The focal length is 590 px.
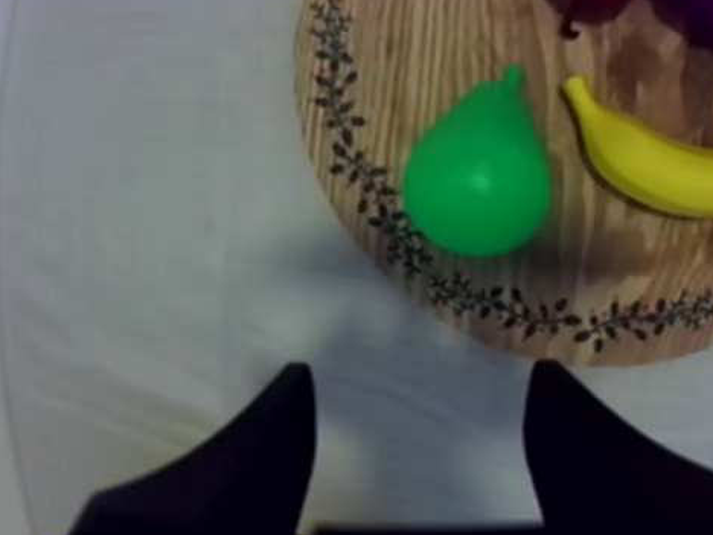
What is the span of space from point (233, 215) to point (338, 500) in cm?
19.8

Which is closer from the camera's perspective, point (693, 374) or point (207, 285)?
point (693, 374)

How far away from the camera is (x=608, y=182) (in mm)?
287

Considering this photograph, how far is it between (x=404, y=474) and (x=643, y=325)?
0.569ft

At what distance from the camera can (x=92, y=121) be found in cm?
36.0

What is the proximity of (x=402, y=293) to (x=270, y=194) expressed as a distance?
0.315ft

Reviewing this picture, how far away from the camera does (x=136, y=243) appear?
14.56 inches

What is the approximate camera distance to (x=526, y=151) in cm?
24.6

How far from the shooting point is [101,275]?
15.09 inches

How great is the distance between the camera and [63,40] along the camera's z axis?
0.354 m

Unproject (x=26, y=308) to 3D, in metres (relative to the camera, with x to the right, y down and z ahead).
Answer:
(-0.261, 0.031, 0.411)

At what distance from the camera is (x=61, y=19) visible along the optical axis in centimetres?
35.1

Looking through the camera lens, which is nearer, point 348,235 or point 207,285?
point 348,235

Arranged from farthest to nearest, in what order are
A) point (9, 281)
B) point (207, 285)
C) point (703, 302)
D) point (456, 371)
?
point (9, 281), point (207, 285), point (456, 371), point (703, 302)

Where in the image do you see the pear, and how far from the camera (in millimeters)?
[479, 179], 245 millimeters

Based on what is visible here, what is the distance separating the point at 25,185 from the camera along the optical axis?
386mm

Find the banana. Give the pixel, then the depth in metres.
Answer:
[707,157], 0.240 metres

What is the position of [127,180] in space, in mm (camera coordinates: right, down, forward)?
(-150, -56, 362)

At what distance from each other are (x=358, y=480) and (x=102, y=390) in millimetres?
202
